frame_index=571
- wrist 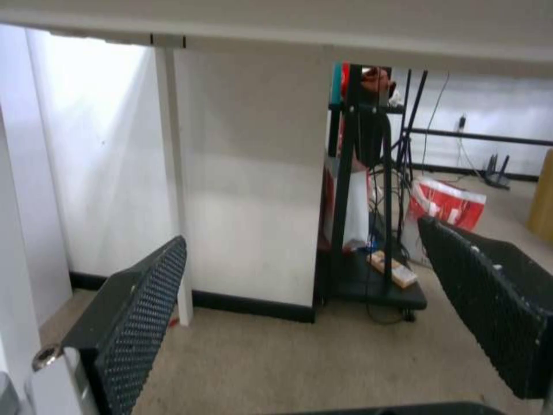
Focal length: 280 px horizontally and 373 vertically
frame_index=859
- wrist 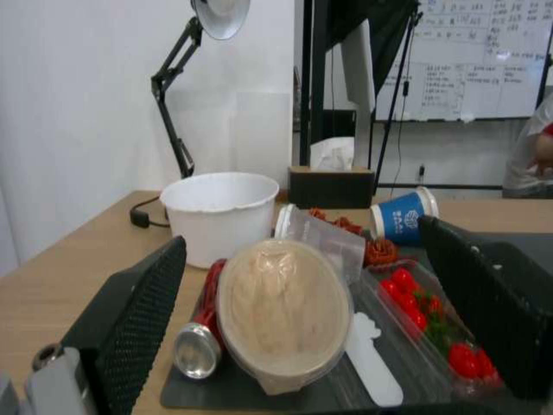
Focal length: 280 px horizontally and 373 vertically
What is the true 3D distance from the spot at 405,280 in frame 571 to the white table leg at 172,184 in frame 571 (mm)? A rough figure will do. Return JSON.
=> {"estimate_mm": 868}
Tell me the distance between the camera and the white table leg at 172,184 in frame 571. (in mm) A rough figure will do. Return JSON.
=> {"estimate_mm": 800}
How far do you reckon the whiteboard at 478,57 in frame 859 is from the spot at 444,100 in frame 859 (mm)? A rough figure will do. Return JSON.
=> {"estimate_mm": 366}
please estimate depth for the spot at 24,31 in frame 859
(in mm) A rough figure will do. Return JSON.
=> {"estimate_mm": 769}
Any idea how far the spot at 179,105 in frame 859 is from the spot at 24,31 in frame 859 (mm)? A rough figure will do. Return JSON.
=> {"estimate_mm": 446}
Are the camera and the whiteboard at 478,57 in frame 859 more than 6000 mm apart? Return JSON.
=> {"estimate": false}
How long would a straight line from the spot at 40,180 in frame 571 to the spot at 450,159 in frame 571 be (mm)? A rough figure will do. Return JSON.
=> {"estimate_mm": 3150}
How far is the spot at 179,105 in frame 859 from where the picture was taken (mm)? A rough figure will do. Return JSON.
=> {"estimate_mm": 811}
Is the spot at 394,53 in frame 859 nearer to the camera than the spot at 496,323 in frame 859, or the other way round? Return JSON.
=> {"estimate": "spot at 496,323 in frame 859"}
